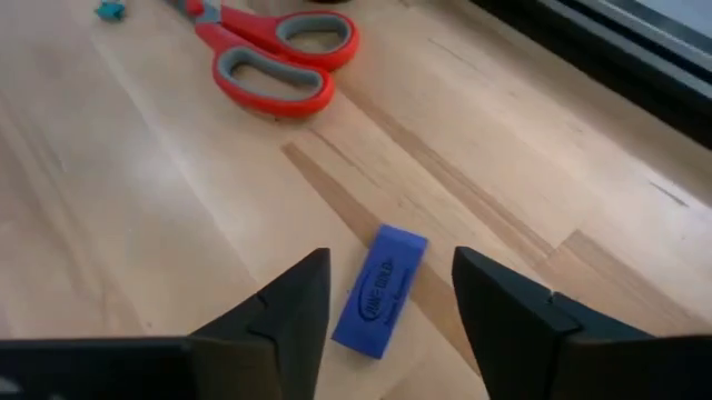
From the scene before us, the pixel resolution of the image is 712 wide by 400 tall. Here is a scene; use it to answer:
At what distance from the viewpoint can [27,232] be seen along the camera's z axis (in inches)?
6.49

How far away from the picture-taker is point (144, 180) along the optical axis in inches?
6.75

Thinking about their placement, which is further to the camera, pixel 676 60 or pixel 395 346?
pixel 676 60

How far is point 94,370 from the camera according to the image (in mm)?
35

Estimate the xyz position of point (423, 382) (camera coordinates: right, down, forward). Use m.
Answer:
(0.021, 0.065, 0.126)

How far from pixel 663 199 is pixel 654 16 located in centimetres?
10.6

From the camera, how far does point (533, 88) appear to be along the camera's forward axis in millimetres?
174

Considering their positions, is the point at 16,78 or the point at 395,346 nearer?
the point at 395,346

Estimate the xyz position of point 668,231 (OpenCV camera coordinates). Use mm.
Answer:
(121, 13, 141)

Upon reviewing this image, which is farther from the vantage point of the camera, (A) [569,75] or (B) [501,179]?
(A) [569,75]

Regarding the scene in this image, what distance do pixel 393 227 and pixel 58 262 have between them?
148mm

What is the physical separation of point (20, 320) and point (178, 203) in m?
0.08

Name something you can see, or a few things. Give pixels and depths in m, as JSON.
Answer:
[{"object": "small blue eraser", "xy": [382, 291], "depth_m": 0.138}]

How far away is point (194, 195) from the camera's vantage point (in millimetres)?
165

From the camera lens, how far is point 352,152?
0.17m

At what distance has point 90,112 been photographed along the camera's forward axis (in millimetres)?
193

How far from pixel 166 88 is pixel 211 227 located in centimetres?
9.2

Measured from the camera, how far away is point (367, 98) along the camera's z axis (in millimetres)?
180
